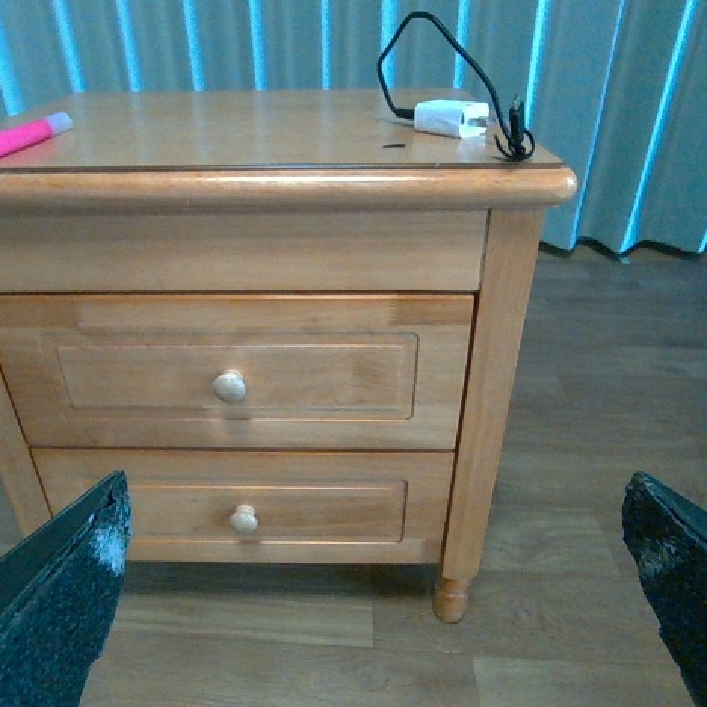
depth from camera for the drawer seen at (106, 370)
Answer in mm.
487
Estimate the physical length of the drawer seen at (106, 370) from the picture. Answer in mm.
372
